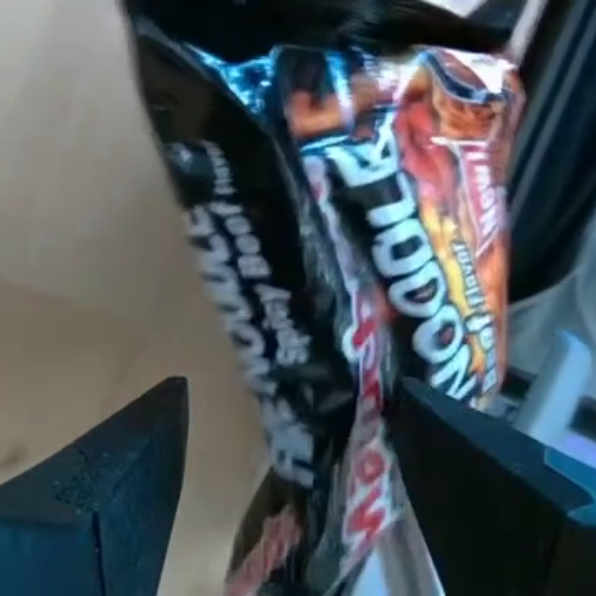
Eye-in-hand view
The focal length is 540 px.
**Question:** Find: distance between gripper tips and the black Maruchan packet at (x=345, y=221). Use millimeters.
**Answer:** ~37mm

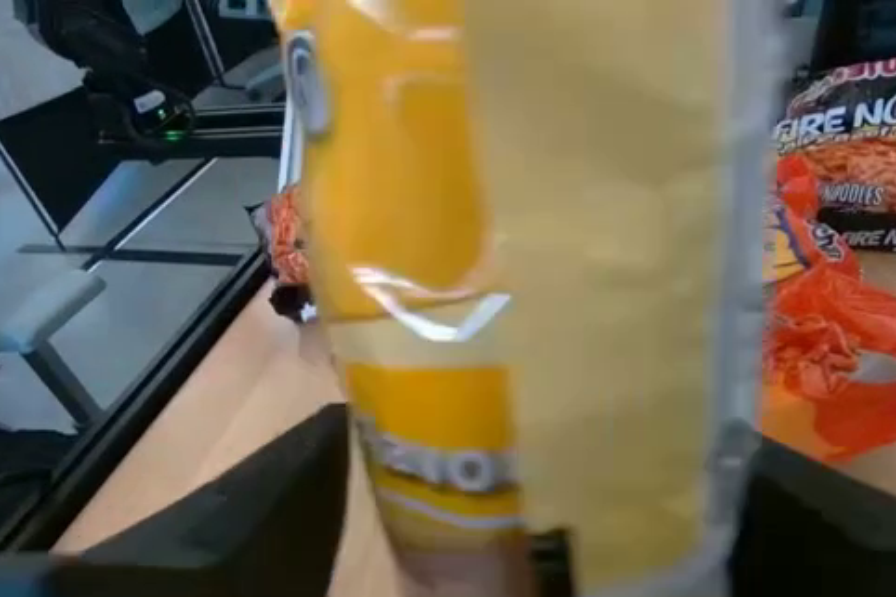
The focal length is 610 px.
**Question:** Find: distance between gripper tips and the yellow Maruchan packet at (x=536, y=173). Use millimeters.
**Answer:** ~63mm

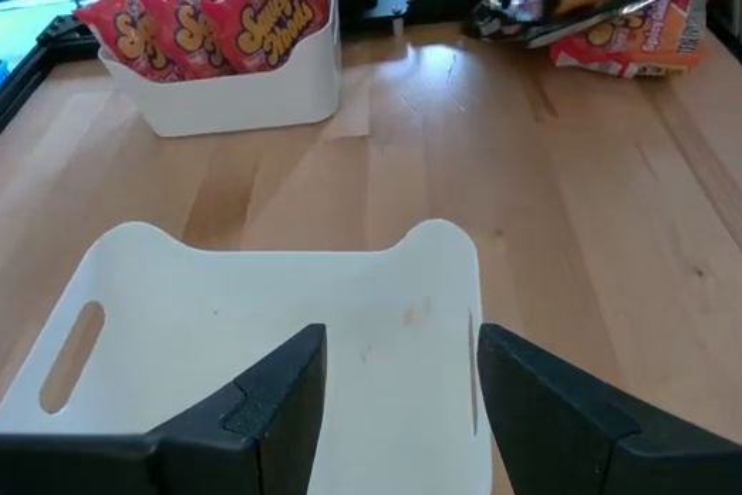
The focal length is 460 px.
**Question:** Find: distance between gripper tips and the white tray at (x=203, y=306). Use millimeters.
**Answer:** ~210mm

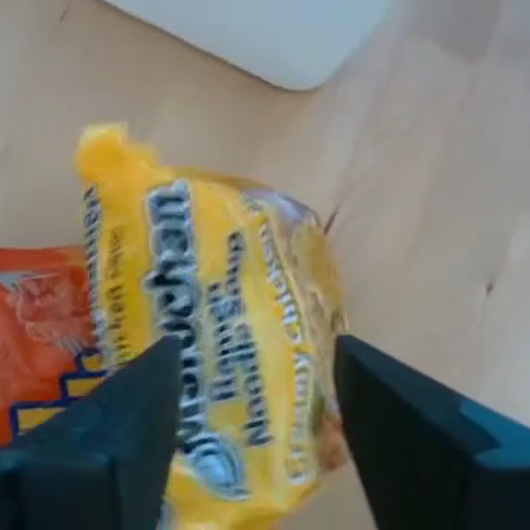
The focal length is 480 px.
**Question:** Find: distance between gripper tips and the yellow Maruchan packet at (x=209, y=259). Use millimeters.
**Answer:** ~51mm

